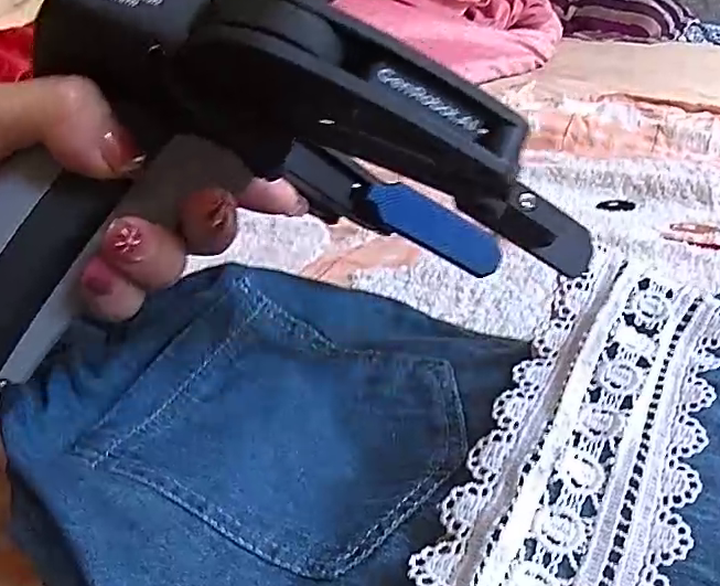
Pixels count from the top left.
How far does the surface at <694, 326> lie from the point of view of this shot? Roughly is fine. Looks like 23 cm.
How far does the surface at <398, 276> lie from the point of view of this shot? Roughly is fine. Looks like 37 cm.
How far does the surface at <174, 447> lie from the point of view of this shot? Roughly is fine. Looks like 21 cm.
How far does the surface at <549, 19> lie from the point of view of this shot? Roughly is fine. Looks like 119 cm.
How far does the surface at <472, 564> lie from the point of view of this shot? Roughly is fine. Looks like 16 cm.
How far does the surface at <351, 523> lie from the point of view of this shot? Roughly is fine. Looks like 19 cm.
